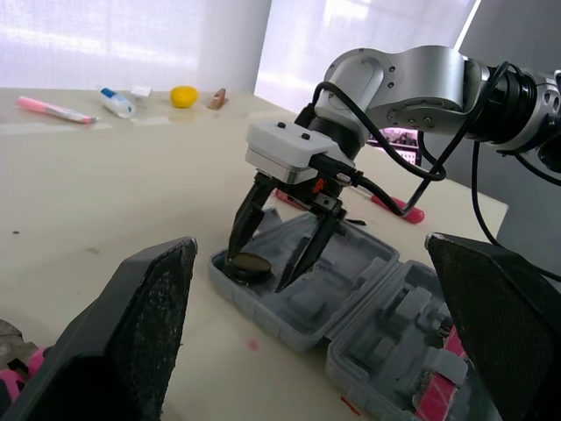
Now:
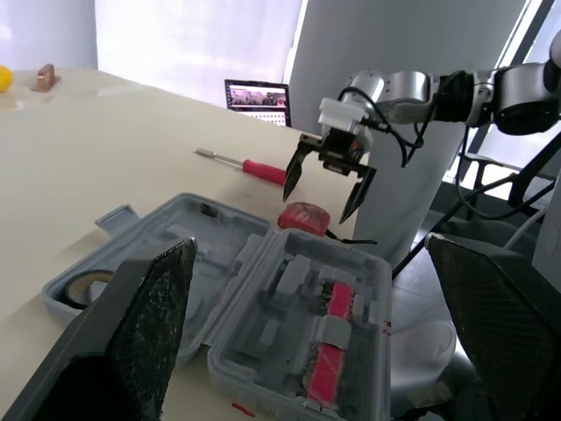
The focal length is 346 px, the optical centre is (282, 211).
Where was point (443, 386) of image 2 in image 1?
out of view
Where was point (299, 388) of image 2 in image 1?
[406, 406]
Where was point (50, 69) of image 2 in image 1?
[223, 93]
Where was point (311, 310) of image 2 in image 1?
[427, 340]
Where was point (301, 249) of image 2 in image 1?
[422, 282]
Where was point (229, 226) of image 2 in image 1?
[355, 246]
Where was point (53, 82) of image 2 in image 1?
[223, 102]
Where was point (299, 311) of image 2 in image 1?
[414, 338]
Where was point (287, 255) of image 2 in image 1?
[407, 285]
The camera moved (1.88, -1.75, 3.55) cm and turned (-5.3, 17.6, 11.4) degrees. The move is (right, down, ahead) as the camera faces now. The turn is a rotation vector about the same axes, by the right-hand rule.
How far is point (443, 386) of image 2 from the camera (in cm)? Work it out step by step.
Match in image 1: out of view, so can't triangulate
Estimated depth ≈ 35.2 cm
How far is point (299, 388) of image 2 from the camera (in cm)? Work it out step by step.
Match in image 1: (406, 406)
Lens distortion: small
Corrected for the turn = (406, 406) rotated by (5.3, -17.6, -11.4) degrees = (321, 339)
Shift in y = 339 - 388 = -49 px
Pixels from centre = 339 - 211 = 128 px
Depth = (focal length · move down - pixels from centre · move ahead) / shift = (346 · (-1.75) - 128 · 3.55) / (-49) = (-605.5 - 454.4) / (-49) = -1059.9 / (-49) = 21.6 cm
